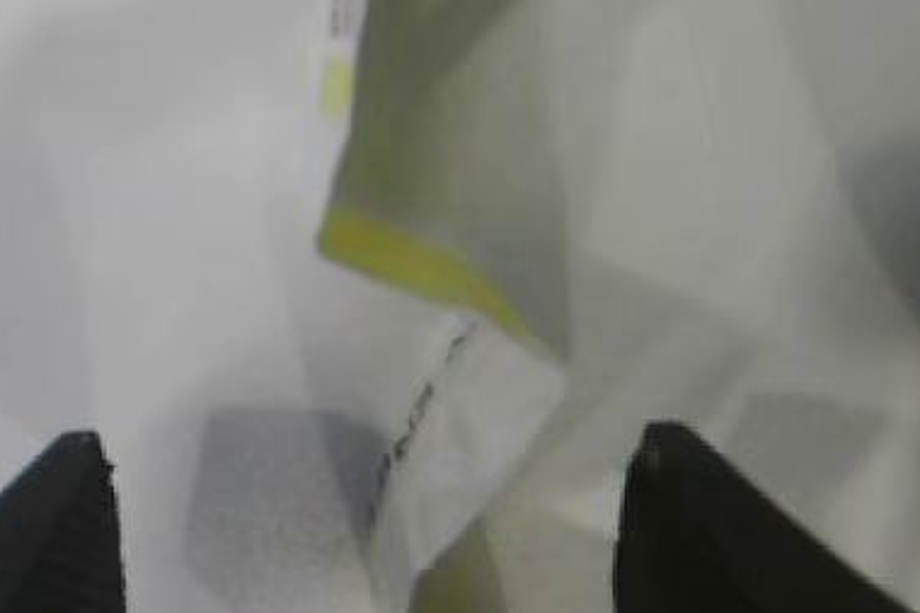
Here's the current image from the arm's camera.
Could you work out how far sideways the hand must move to line up with the waste paper at 446,408? (Unit: m)
0.010 to the right
Estimate how much forward motion is left before the fingertips draw even with the waste paper at 446,408. (Unit: m) Digits only.
0.015
